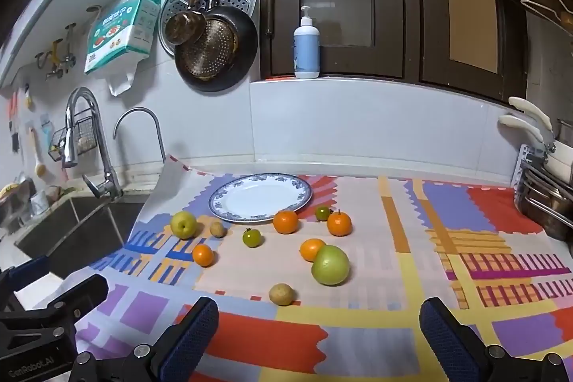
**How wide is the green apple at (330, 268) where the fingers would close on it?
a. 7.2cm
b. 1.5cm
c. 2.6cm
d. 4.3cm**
d

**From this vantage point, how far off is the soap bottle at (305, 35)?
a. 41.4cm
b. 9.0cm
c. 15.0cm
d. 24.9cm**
a

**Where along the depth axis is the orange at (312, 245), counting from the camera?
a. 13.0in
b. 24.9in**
a

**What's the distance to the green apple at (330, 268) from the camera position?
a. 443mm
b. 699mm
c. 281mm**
c

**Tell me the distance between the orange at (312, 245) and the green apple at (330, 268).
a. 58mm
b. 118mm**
a

